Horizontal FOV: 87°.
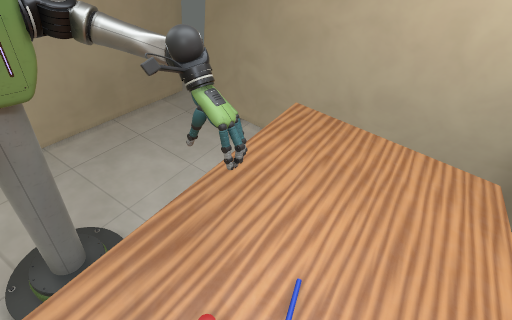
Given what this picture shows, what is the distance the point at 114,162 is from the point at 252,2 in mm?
1693

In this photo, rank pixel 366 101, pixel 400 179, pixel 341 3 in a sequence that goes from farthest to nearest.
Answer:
pixel 366 101
pixel 341 3
pixel 400 179

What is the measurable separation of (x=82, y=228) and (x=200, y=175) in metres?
0.84

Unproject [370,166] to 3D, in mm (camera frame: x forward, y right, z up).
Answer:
(1201, 506, -29)

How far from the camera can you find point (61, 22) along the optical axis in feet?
2.43

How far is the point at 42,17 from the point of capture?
2.369 ft

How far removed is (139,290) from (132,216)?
120.9 cm

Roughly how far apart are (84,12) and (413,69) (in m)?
1.94

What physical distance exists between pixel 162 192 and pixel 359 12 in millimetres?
1865

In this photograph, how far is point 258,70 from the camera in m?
2.51

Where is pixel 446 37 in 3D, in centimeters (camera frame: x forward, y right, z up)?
(170.3, 119.3, 76.7)

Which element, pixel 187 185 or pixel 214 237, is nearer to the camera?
pixel 214 237

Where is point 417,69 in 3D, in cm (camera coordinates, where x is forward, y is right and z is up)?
(186.3, 110.7, 62.0)

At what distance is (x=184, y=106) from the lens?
2902 millimetres

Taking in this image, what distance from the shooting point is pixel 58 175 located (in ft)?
6.26

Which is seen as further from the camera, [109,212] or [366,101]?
[366,101]

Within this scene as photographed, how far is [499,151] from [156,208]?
2.35 meters

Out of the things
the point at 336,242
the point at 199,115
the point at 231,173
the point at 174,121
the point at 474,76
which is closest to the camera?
the point at 199,115

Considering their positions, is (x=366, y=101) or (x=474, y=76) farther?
(x=366, y=101)

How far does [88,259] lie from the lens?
135.0 centimetres

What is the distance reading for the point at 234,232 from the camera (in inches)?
32.38

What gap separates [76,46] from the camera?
1975 millimetres

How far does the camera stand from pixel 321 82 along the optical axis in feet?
7.39
